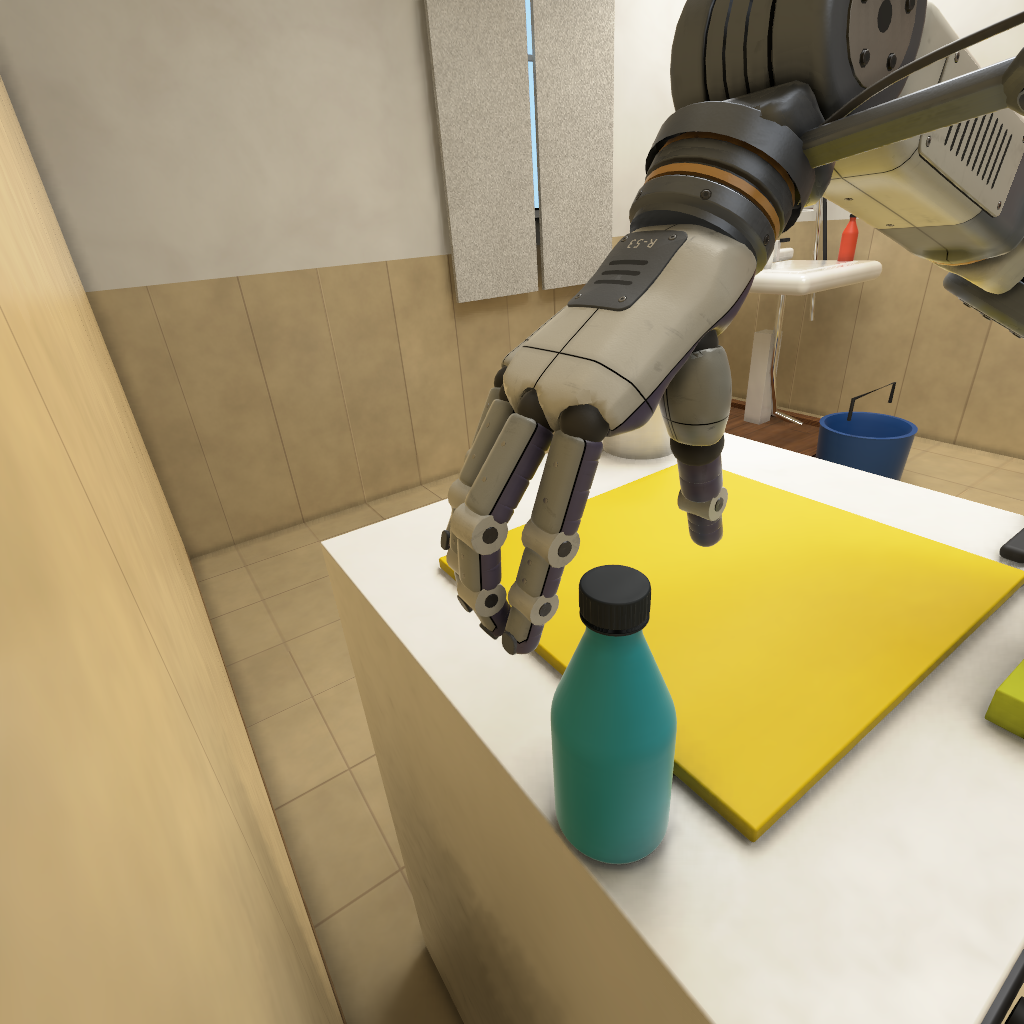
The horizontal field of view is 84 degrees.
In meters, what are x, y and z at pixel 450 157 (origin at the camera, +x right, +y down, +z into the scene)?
(-0.252, -1.455, 2.310)

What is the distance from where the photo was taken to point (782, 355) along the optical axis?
3456 millimetres

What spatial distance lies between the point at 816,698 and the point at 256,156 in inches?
95.49

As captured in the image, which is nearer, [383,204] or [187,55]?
[187,55]

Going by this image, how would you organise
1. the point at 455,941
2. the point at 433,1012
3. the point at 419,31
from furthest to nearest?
1. the point at 419,31
2. the point at 433,1012
3. the point at 455,941

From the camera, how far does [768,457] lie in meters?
0.763

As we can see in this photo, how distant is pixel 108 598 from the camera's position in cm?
27.9

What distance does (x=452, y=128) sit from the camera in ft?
7.464

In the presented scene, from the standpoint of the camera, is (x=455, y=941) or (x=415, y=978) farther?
(x=415, y=978)

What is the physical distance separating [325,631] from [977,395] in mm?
3135

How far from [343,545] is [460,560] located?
446 millimetres

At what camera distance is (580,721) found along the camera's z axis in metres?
0.265

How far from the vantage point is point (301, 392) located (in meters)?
2.380

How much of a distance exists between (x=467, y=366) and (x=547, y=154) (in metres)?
1.004

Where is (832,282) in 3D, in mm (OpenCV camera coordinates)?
(1438, -1030, 2526)

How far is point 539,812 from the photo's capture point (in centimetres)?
33.0

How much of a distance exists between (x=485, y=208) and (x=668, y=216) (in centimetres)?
256.8

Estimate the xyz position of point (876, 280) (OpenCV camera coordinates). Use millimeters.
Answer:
(1887, -1198, 2914)

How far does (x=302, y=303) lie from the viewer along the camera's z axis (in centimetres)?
226.4

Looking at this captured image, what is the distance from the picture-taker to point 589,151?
2.662 m

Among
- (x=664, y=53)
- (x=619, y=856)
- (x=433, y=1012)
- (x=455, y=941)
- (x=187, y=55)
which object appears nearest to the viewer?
(x=619, y=856)

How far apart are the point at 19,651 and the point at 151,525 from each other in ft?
2.510

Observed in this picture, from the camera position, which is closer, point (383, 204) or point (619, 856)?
point (619, 856)
